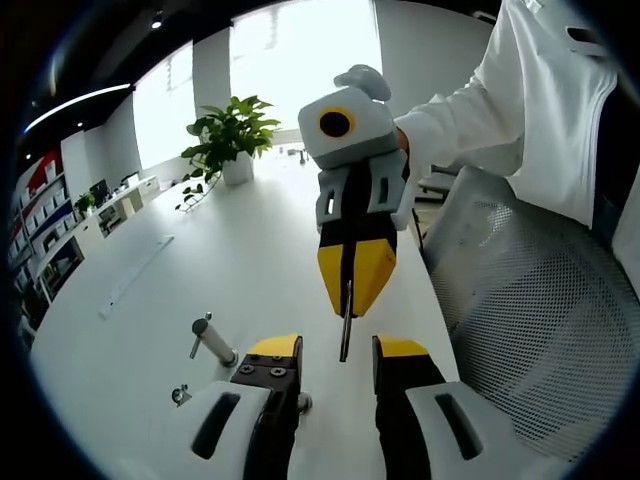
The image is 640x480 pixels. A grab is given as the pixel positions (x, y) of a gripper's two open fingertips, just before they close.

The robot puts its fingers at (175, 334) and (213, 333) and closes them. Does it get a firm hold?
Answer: No

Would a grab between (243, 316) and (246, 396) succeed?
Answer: No

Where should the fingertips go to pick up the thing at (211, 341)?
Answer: [[204, 374], [223, 322]]

